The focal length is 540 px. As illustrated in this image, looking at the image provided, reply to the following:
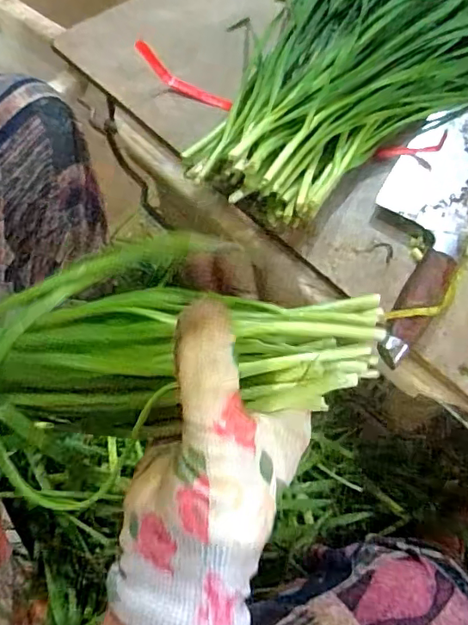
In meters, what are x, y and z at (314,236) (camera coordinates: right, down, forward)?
(0.070, -0.067, 0.462)

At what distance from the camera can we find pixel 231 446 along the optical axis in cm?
20.4

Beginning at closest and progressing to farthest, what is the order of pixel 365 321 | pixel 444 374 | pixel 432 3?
pixel 365 321 → pixel 444 374 → pixel 432 3

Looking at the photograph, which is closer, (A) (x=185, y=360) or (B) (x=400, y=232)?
(A) (x=185, y=360)

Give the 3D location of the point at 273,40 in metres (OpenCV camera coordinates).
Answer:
(0.039, -0.269, 0.517)

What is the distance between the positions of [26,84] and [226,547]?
36.7 centimetres

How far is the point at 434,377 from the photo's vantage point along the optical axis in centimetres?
41.0

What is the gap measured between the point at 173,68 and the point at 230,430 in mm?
471

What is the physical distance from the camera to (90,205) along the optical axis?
48.9 centimetres

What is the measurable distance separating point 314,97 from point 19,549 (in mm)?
413

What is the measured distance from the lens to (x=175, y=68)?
559 mm

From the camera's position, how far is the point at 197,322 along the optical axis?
0.629 ft

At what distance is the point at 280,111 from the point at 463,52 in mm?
247

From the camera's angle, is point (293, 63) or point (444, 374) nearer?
point (444, 374)

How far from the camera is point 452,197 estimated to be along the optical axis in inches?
18.19

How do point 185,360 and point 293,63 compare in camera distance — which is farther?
point 293,63

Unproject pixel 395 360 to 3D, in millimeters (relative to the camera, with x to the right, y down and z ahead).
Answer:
(119, 35, 392)

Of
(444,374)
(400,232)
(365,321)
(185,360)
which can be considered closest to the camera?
(185,360)

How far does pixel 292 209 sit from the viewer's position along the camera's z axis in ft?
1.394

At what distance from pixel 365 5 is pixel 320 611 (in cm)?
53.9

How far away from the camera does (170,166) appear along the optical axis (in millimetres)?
508

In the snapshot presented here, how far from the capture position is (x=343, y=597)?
29.2 centimetres

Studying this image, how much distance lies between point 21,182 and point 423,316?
0.319m
